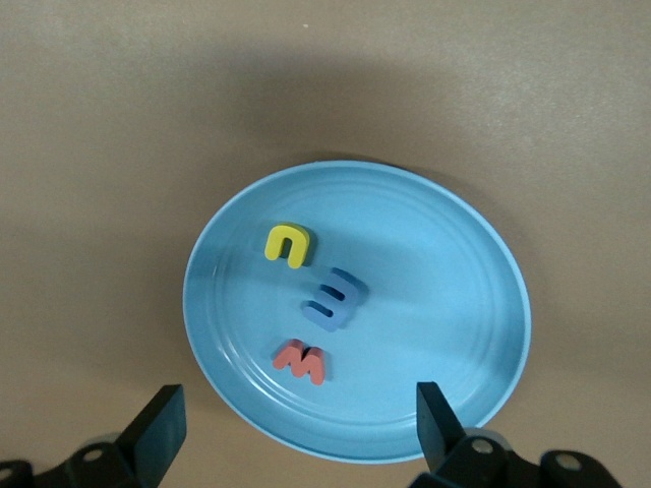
Operator: Need the closer of pixel [187, 329] and pixel [591, 28] to the camera.
Robot: Pixel [591, 28]
Operator: I'm checking: pixel [464, 235] further than 10 cm from the camera? True or false?
Robot: True
Operator: How far does the camera sit from pixel [374, 161]? In cm, please.
Robot: 21.1 cm
Operator: Please report the distance between the lens and pixel [465, 69]. In cm, please.
Robot: 18.8 cm
Operator: Taking depth into account, what's the distance between pixel [585, 83] and pixel [591, 28]? In cm, please.
Robot: 2.3 cm
Operator: Is pixel [585, 83] in excess of 10 cm from the lens? True or false?
Robot: True
Operator: What's the z-distance of pixel [587, 280] from the camera? In cm, please.
Robot: 21.2 cm
Operator: Calculate the distance from pixel [587, 280] to pixel [464, 235]. In cm, please.
Robot: 7.3 cm
